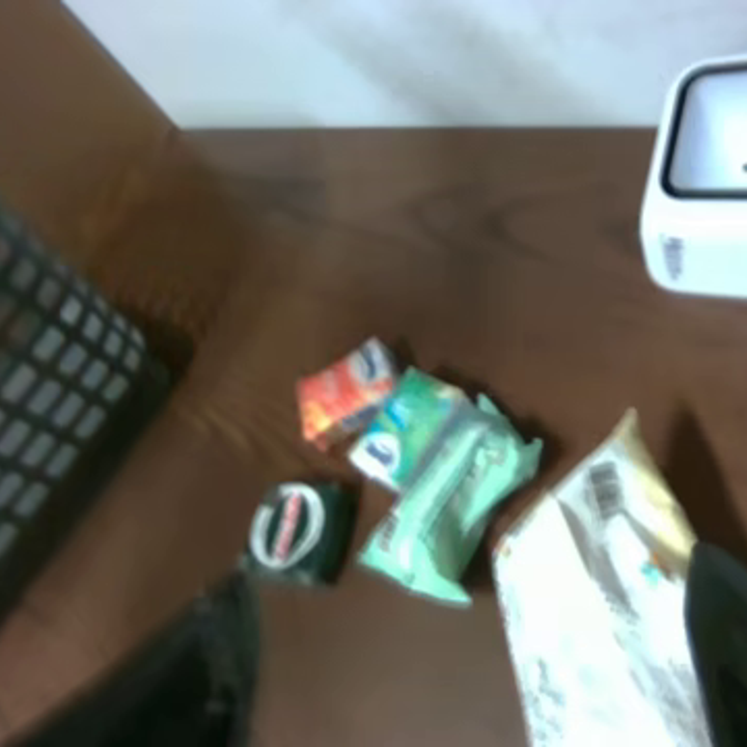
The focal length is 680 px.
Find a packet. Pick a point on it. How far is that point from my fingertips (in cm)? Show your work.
Where the fingertips would meet: pixel (451, 617), depth: about 9.5 cm
Packet: pixel (480, 465), depth: about 37.9 cm
Ahead = object depth - fingertip depth = 37.9 - 9.5 = 28.4 cm
Right of the fingertips: about 1.6 cm
Down from the fingertips: about 1.9 cm
Straight-line distance = sqrt(ahead^2 + right^2 + down^2) = sqrt(28.4^2 + 1.6^2 + 1.9^2) = 28.5 cm
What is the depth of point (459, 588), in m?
0.355
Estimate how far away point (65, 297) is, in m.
0.506
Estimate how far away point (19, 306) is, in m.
0.473
